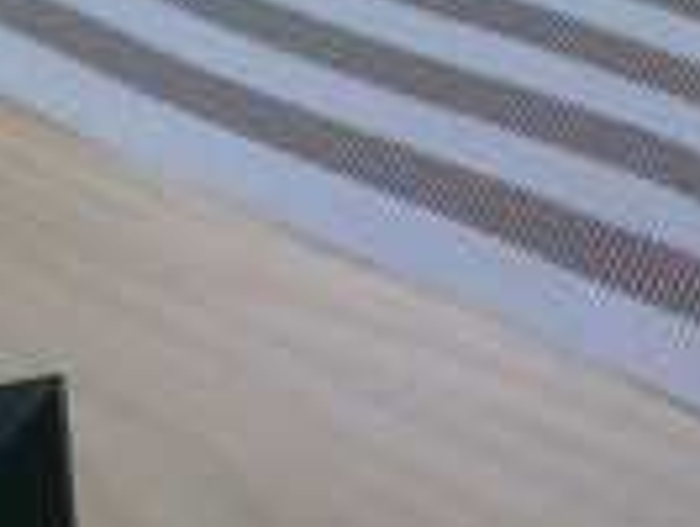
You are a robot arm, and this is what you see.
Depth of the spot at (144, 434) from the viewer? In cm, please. 19.4 cm
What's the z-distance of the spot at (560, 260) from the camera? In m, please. 0.205 m
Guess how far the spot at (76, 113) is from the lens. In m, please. 0.238 m
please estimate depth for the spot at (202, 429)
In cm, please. 19.4 cm
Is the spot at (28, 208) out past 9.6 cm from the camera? yes
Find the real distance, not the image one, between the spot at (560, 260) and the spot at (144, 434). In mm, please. 79 mm
